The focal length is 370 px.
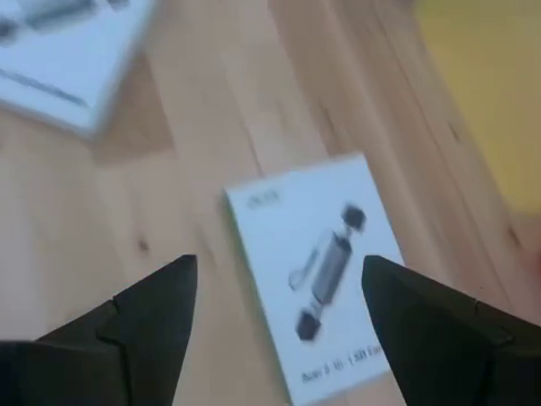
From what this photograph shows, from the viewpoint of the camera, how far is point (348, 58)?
251mm

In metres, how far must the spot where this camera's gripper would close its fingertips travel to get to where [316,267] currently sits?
0.089

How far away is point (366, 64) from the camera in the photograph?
25.3 centimetres

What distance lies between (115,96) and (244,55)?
0.277 feet

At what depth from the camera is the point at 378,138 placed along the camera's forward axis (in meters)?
0.243

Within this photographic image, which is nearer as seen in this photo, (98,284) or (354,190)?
(98,284)

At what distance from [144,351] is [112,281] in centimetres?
13.7

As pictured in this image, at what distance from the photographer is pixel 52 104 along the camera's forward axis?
0.604ft

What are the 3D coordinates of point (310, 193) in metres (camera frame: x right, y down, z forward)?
(0.022, -0.005, 0.204)

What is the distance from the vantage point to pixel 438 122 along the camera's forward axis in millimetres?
256

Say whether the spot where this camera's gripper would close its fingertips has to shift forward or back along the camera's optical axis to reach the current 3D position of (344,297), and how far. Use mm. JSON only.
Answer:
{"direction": "forward", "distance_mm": 85}

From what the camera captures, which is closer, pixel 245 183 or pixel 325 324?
pixel 325 324

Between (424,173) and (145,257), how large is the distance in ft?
0.596

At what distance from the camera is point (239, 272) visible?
20.3 centimetres

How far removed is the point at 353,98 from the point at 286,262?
12.2 cm

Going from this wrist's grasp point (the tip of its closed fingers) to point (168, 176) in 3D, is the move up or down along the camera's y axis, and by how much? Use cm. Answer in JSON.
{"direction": "up", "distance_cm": 3.4}

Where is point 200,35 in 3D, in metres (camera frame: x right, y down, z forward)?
(-0.045, -0.107, 0.230)

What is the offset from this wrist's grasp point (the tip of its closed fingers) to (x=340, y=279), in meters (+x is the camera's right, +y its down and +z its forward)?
(0.034, 0.021, 0.086)

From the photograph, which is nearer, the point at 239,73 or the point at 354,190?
the point at 354,190

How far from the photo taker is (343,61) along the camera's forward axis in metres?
0.250

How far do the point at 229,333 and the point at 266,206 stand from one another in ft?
0.232

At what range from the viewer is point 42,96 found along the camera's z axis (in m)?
0.184

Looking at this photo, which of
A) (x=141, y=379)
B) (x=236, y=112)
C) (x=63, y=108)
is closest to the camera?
(x=141, y=379)

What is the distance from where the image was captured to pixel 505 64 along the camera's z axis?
0.280 m

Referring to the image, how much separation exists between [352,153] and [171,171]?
113 millimetres

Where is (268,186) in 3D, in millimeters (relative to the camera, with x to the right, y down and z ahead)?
(-1, -9, 200)

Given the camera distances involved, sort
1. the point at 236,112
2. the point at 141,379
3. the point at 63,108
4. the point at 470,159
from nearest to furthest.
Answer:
1. the point at 141,379
2. the point at 63,108
3. the point at 236,112
4. the point at 470,159
